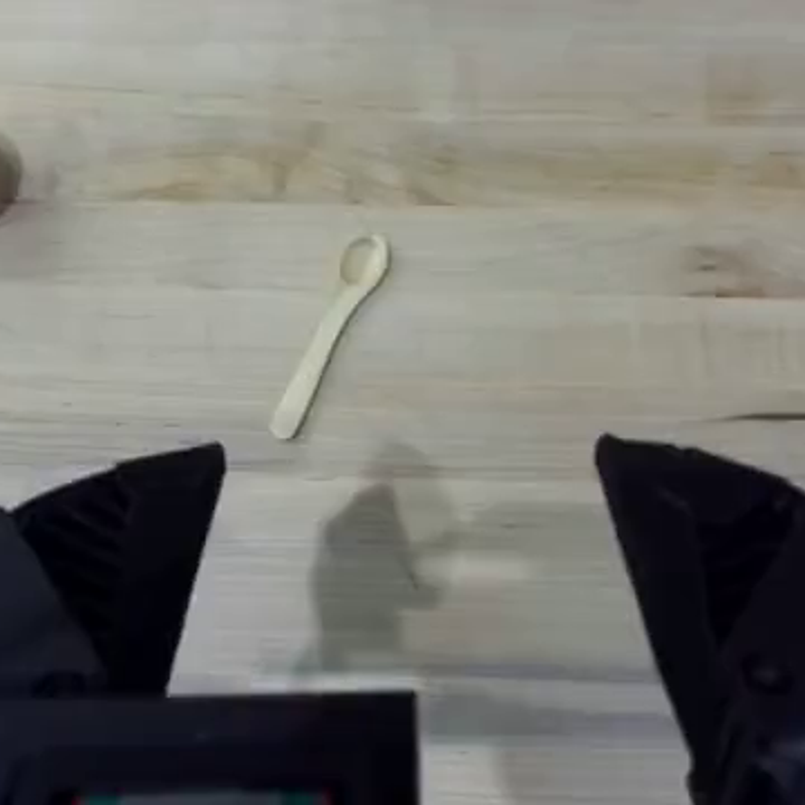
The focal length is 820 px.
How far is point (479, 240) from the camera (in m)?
0.405
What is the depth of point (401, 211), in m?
0.410
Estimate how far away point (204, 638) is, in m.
0.372
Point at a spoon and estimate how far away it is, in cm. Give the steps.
Pixel: (329, 336)
Edge pixels: (277, 438), (379, 234)
Size in the image = sqrt((379 - 277)**2 + (438 - 234)**2) = 228 px
Real size ~ 11.2 cm
Distance = focal length * real size / size in the image = 820 * 11.2 / 228 = 40.3 cm
